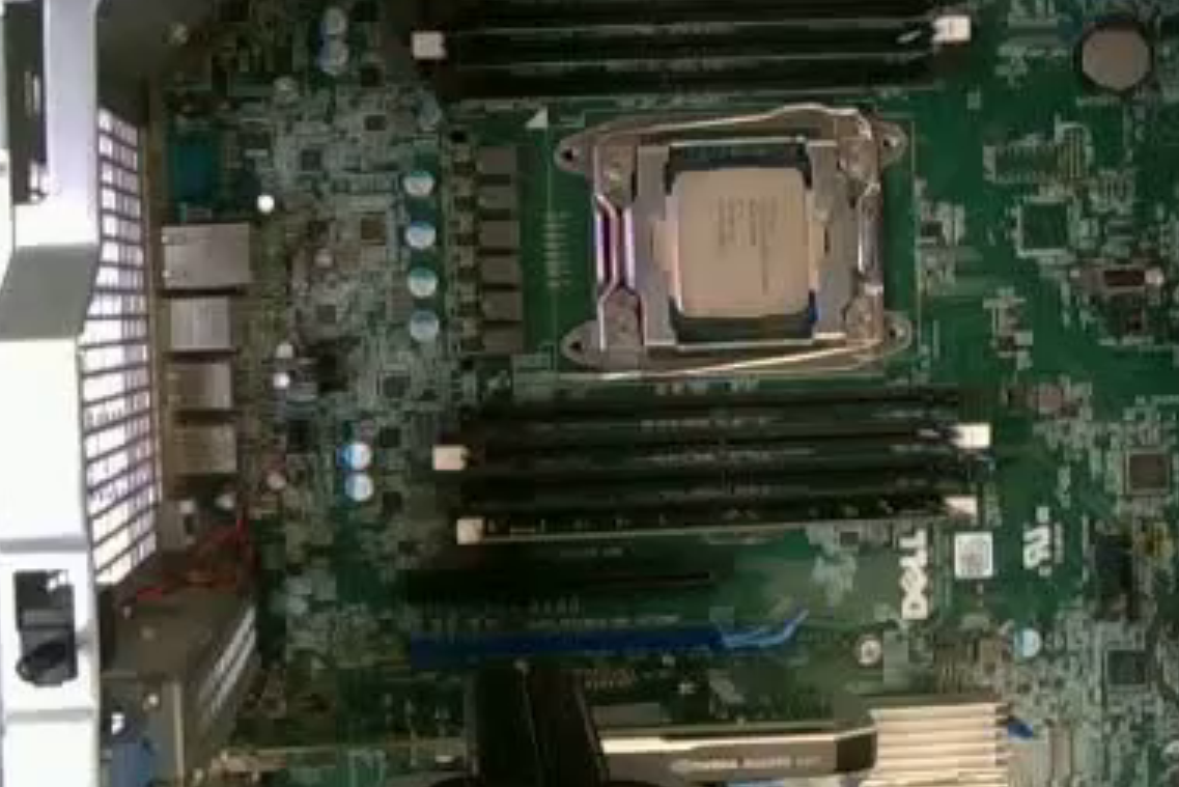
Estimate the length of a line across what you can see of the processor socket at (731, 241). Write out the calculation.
Real size ≈ 8.2 cm
Edge pixels: (595, 245), (881, 237)
Apparent size = √((881 - 595)² + (245 - 237)²) = 286 px
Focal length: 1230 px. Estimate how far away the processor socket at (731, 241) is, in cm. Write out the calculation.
Depth = focal length · real size / apparent size = 1230 · 8.2 / 286 = 35.3 cm
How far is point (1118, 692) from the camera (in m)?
0.36
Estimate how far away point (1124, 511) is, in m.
0.36
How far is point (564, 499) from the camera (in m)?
0.35
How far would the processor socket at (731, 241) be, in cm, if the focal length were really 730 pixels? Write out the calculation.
Depth = focal length · real size / apparent size = 730 · 8.2 / 286 = 20.9 cm
